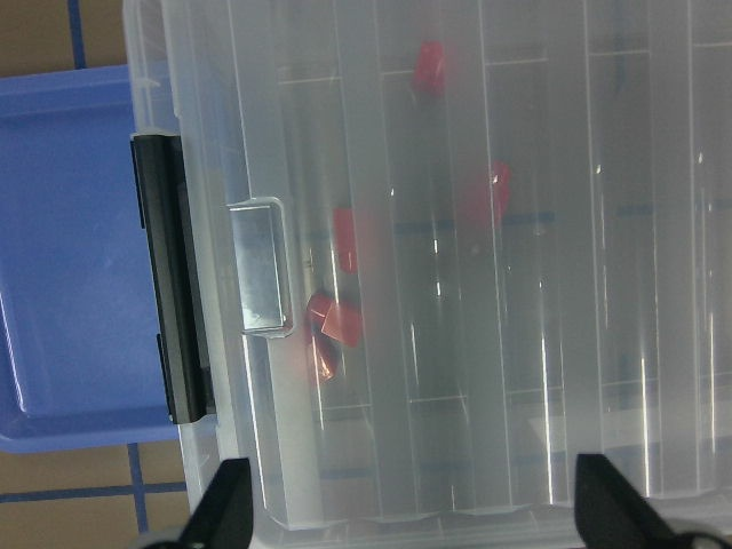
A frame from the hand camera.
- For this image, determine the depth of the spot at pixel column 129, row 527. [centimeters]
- Approx. 53.1 cm
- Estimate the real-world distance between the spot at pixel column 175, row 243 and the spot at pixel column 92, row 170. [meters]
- Approx. 0.234 m
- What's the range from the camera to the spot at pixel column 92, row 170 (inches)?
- Approx. 19.0 in
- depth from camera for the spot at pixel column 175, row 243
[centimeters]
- Approx. 31.1 cm
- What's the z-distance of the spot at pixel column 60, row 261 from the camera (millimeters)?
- Approx. 493 mm
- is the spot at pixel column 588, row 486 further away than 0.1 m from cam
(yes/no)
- Yes
